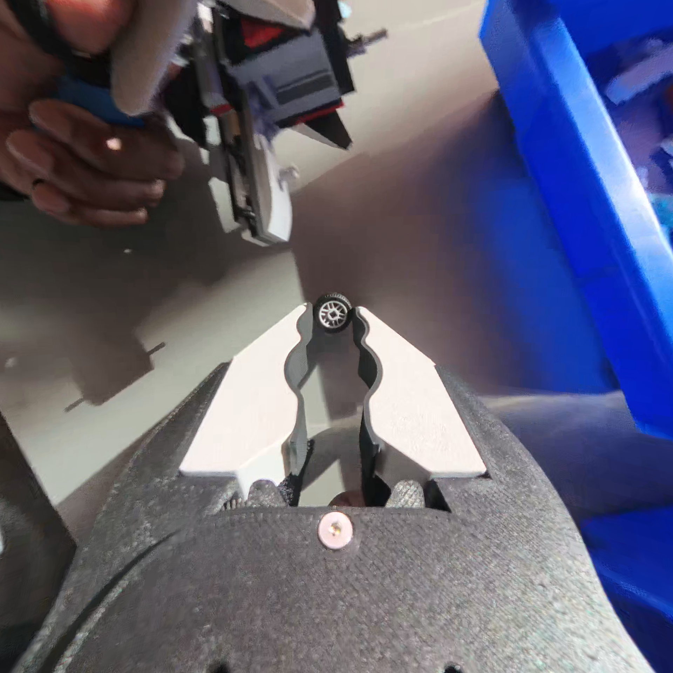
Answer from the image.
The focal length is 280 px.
Can you tell how far the table at [91, 291] is from the camera? In mm, please. Format: JSON
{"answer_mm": 188}
Okay, the small wheel at [332, 315] versus the spot at [360, 167]: which one's closer to the camera? Format: JSON
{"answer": "small wheel at [332, 315]"}
the depth at the spot at [352, 220]? In mm, please. Format: JSON
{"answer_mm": 169}
